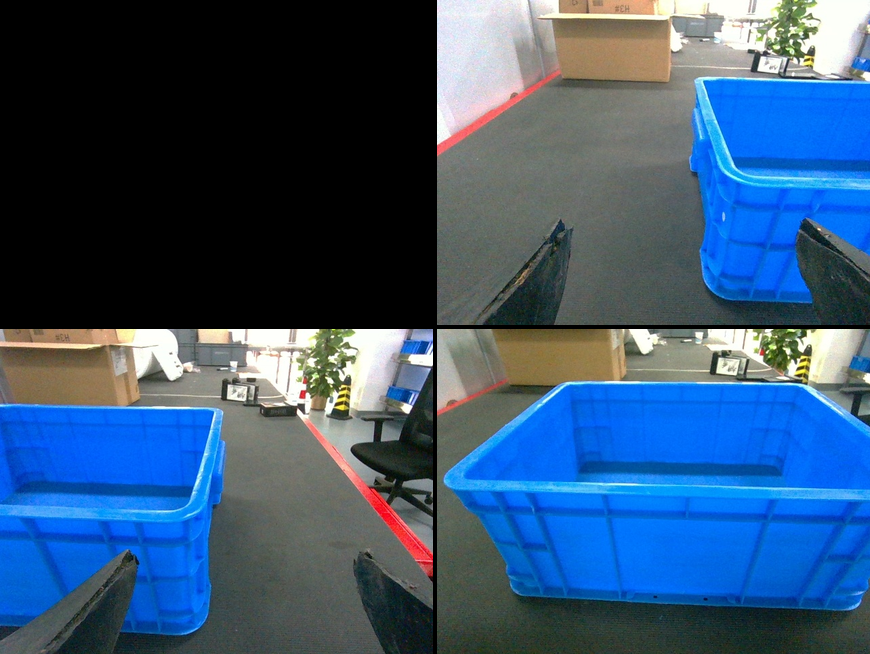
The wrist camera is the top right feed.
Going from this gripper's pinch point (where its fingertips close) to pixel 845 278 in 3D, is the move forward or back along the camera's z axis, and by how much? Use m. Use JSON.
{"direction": "back", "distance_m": 0.023}

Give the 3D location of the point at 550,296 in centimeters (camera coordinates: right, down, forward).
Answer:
(-3.4, 3.9, 8.3)

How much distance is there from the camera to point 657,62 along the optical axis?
3.598 feet

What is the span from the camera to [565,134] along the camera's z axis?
692mm

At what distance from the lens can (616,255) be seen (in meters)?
0.363

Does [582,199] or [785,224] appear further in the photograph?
[582,199]

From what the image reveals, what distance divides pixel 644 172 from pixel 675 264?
0.738 feet

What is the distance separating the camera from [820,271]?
8.8 cm

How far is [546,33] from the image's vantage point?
3.939ft

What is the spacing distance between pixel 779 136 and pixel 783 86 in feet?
0.330

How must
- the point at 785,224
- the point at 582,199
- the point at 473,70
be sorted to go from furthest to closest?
the point at 473,70 → the point at 582,199 → the point at 785,224

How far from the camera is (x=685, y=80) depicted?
118.8cm

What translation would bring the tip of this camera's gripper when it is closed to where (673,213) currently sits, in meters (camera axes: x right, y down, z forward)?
(0.013, 0.048, 0.336)

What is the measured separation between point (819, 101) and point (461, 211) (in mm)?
642

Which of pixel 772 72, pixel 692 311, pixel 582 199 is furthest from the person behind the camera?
pixel 772 72

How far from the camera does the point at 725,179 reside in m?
0.236

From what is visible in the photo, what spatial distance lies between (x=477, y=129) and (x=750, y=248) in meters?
0.731

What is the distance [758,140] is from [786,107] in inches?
3.14

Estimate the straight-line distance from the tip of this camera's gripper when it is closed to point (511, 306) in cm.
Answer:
5.7

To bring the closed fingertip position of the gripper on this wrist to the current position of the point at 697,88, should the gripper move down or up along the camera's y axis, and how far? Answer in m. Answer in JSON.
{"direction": "up", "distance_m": 0.151}

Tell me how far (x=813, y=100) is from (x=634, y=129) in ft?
1.371

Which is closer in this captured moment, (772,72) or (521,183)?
(521,183)

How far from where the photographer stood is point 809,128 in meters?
0.528

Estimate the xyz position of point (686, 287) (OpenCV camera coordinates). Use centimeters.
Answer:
(3.1, 14.0, 32.5)

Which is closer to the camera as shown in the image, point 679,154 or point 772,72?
point 679,154

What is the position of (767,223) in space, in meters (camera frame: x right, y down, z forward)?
(0.096, 0.049, 0.244)

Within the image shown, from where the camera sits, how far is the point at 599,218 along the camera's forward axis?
0.423 metres
